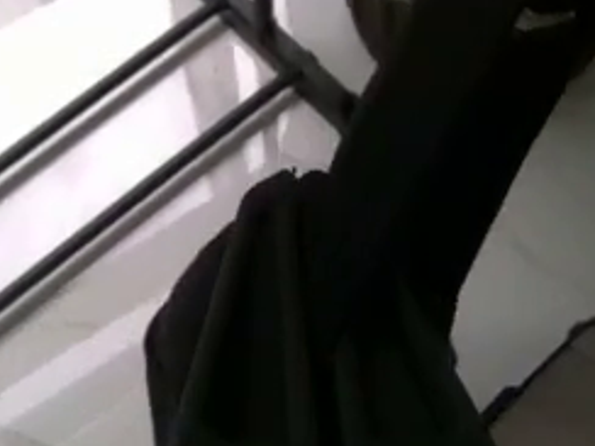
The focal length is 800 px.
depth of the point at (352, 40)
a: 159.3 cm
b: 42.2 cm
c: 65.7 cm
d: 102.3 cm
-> d
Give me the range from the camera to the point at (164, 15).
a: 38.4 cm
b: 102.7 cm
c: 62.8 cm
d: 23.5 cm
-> b
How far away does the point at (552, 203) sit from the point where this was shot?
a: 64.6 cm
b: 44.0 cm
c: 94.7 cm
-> c
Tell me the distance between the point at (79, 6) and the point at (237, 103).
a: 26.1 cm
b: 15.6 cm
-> a
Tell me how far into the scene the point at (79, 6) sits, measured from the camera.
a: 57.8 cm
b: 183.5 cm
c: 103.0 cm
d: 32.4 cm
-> c
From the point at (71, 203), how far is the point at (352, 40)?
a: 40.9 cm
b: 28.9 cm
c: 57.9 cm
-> a
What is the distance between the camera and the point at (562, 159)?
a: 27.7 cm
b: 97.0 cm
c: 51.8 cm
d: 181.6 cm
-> b
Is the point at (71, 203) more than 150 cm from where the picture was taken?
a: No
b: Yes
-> a
